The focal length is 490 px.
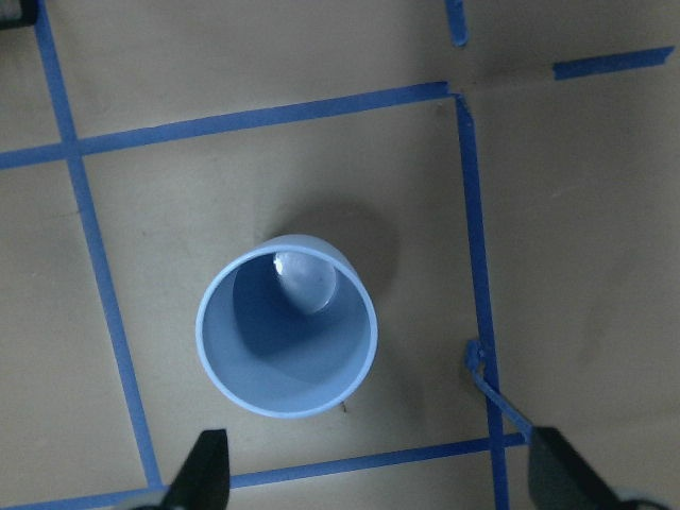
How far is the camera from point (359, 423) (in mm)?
339

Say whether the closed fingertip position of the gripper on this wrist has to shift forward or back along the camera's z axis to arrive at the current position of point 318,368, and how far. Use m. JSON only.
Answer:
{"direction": "forward", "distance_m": 0.099}

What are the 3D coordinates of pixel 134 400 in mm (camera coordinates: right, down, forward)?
(-142, 99, 333)

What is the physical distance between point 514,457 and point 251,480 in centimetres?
18.6

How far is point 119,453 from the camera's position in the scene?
340 millimetres

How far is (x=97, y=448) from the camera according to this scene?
1.113 ft

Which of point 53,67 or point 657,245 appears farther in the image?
point 657,245

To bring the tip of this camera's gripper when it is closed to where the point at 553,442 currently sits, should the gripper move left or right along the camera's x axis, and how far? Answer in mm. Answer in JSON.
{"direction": "right", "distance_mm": 44}

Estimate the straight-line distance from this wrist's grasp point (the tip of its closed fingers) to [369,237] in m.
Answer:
0.17

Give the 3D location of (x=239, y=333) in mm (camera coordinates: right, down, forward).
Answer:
(-56, 42, 260)

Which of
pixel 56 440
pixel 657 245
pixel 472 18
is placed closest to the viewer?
pixel 472 18

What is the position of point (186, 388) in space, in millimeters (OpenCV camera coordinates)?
(-107, 91, 332)

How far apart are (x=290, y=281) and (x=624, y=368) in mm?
233

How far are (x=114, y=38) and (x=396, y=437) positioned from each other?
0.31 metres

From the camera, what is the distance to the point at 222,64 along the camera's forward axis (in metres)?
0.29

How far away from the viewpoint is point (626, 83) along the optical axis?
29.5 centimetres

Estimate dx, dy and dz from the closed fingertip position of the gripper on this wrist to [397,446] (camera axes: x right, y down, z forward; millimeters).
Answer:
(25, 76, 183)

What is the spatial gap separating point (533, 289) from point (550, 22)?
162 mm

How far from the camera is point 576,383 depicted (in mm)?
335

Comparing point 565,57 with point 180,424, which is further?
point 180,424

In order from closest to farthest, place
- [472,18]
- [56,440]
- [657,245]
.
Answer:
[472,18]
[657,245]
[56,440]

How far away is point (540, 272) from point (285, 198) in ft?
0.56

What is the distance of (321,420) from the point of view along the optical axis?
1.108 ft

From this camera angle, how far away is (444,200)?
0.31m

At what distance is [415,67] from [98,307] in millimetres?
251

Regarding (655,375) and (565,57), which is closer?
(565,57)

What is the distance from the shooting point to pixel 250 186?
0.999 ft
